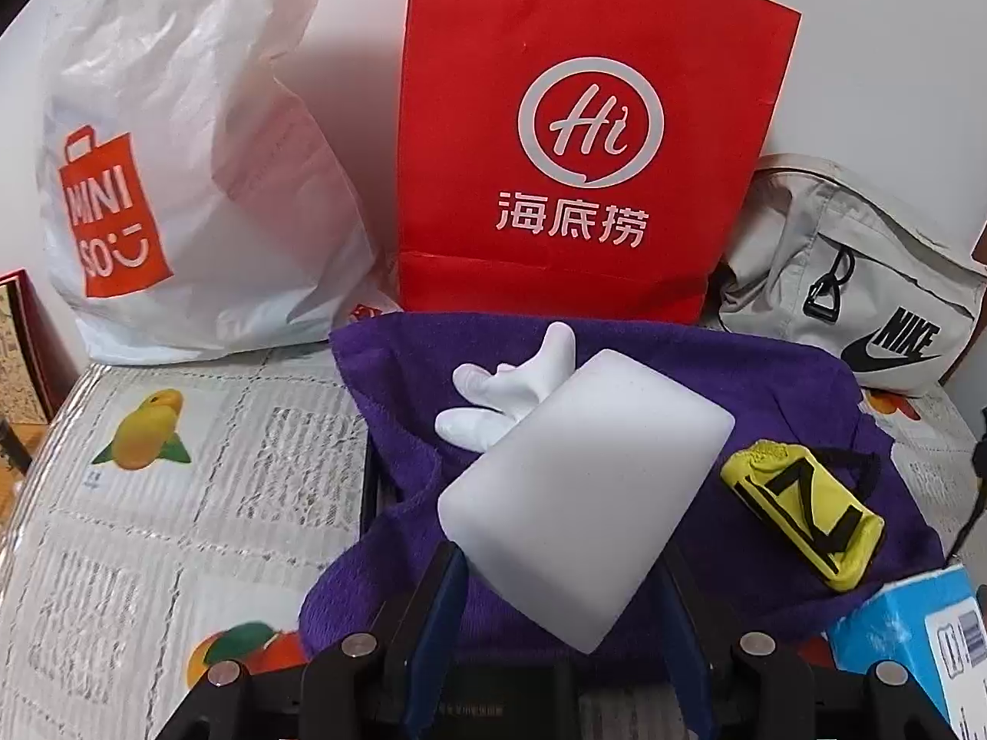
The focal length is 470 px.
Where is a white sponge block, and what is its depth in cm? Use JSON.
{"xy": [566, 512], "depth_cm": 10.6}
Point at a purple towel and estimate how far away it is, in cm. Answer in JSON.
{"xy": [783, 391], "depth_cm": 33.0}
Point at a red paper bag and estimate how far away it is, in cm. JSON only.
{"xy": [592, 93], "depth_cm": 21.7}
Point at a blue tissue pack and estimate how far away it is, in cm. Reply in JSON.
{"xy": [924, 623], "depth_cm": 16.4}
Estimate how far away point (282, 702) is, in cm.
6.4
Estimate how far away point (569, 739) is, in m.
0.120
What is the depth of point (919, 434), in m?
0.374
